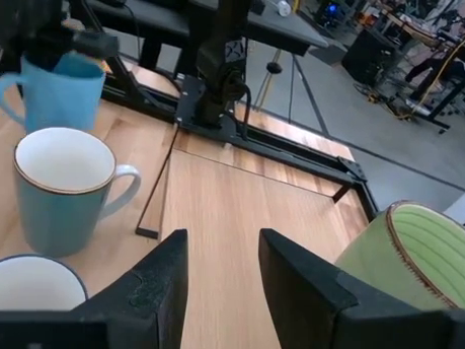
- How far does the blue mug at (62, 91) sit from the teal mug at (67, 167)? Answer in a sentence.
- In the real scene, the teal mug at (67, 167) and the blue mug at (62, 91) are separated by 98 millimeters, point to point.
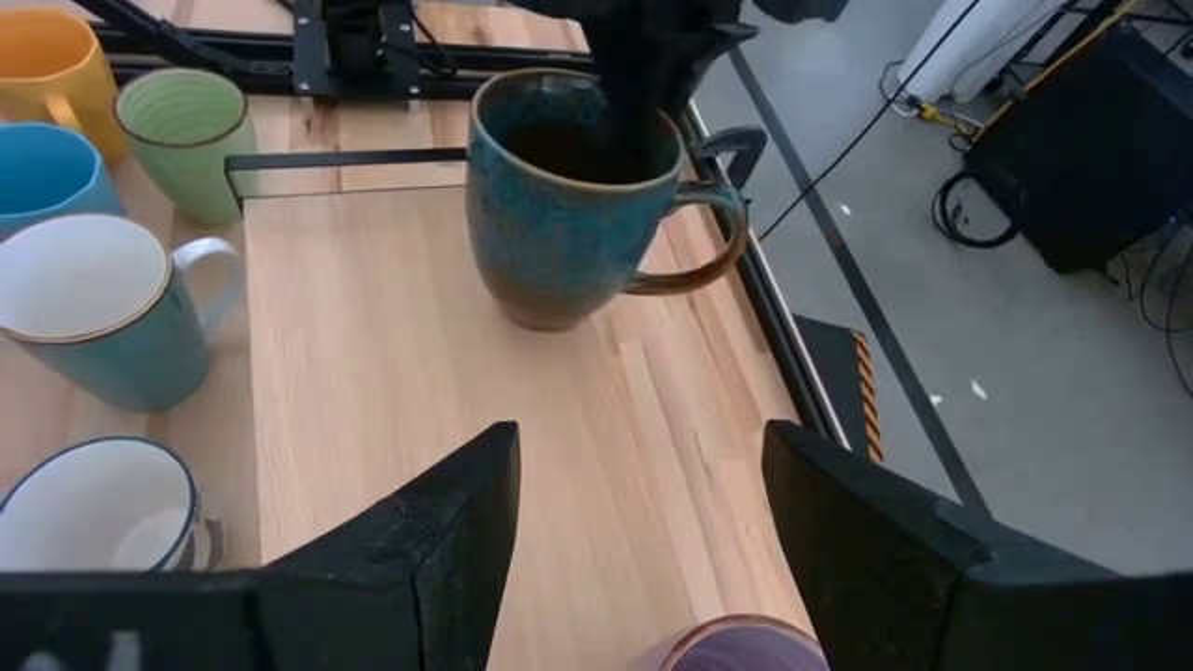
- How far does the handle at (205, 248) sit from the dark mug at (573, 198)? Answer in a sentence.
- In the real scene, the dark mug at (573, 198) and the handle at (205, 248) are separated by 292 millimeters, point to point.
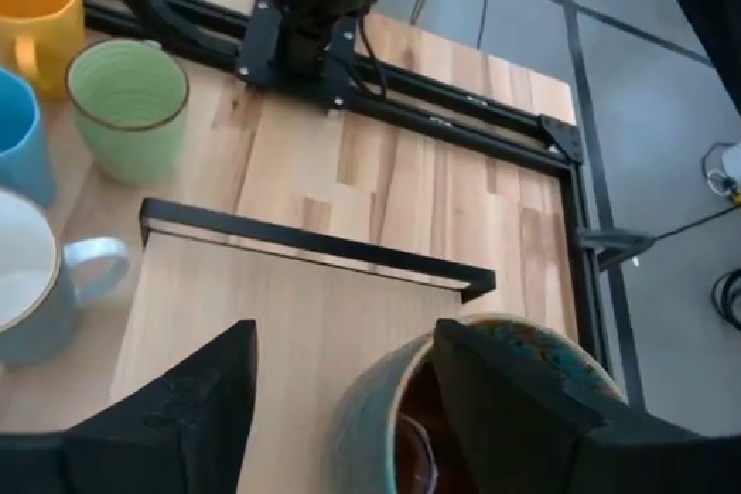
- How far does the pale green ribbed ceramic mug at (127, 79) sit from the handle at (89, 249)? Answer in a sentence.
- In the real scene, the handle at (89, 249) and the pale green ribbed ceramic mug at (127, 79) are separated by 157 millimeters, point to point.
